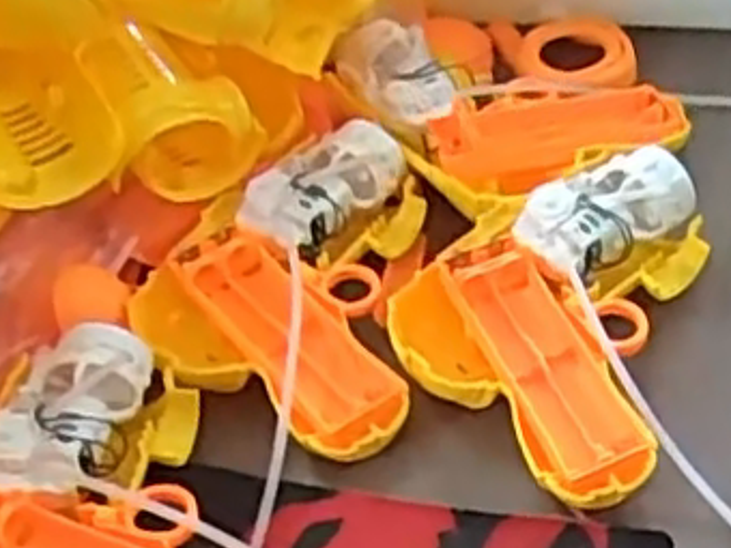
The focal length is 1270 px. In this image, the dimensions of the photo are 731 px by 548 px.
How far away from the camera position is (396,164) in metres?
0.548

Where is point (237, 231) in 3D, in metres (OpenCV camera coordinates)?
(-0.050, -0.017, 0.520)

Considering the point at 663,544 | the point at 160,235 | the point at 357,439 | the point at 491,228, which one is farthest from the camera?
the point at 160,235

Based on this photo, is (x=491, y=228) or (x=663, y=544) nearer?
(x=663, y=544)

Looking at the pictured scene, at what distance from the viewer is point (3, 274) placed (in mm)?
524

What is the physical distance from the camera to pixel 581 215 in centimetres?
49.1

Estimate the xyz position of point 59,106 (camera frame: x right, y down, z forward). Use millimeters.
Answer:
(-114, -63, 508)

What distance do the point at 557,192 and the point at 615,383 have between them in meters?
0.084

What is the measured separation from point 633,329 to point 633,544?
8.6 cm

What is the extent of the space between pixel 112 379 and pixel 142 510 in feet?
0.187

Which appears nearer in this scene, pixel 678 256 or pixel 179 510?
pixel 179 510

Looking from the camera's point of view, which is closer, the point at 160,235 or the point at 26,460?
the point at 26,460

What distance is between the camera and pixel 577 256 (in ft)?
1.603

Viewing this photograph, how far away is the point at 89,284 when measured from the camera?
50.7cm

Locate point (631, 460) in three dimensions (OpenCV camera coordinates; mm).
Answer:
(91, 64, 427)

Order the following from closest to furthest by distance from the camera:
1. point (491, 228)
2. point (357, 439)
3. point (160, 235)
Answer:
1. point (357, 439)
2. point (491, 228)
3. point (160, 235)

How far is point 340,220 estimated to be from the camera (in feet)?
1.734

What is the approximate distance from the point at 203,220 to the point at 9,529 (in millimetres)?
151

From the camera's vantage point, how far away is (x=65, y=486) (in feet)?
1.476

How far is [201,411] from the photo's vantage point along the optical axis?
488 millimetres

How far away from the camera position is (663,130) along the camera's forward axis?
0.552 m

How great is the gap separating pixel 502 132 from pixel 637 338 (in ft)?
0.440
